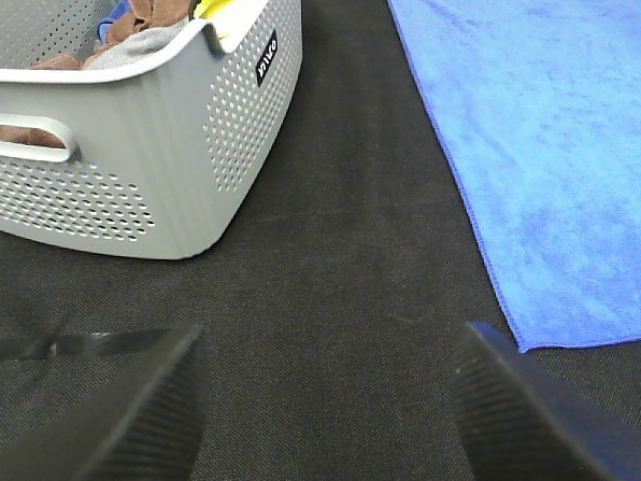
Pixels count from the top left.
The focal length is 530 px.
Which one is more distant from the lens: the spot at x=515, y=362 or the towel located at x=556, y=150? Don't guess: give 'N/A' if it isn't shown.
The towel located at x=556, y=150.
